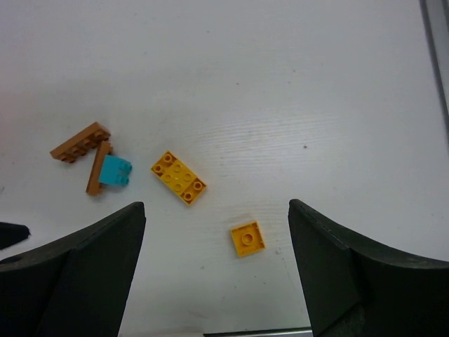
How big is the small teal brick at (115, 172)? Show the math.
Real size ≈ 3.1 cm
Opposite edges: (112, 185), (119, 158)
Size in the image = √((119 - 112)² + (185 - 158)²) = 28 px
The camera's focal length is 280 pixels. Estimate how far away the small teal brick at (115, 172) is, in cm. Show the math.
Distance from the camera = focal length · real size / size in the image = 280 · 3.1 / 28 = 31.0 cm
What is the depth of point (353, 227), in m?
0.326
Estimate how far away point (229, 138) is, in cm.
34.3
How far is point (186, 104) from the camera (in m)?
0.350
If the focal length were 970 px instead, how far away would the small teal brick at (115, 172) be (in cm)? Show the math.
Distance from the camera = focal length · real size / size in the image = 970 · 3.1 / 28 = 107.4 cm
